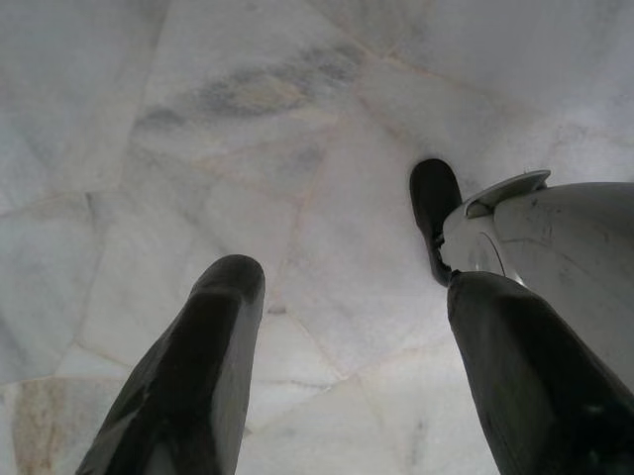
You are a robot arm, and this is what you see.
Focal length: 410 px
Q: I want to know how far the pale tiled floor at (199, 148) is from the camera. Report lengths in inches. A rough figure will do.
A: From the lens, the pale tiled floor at (199, 148) is about 24 in away.
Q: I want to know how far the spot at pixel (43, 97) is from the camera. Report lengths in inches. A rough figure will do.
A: From the lens, the spot at pixel (43, 97) is about 24 in away.
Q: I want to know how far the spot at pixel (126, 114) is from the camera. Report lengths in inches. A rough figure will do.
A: From the lens, the spot at pixel (126, 114) is about 24 in away.
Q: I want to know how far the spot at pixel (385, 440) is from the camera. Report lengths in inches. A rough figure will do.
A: From the lens, the spot at pixel (385, 440) is about 26 in away.
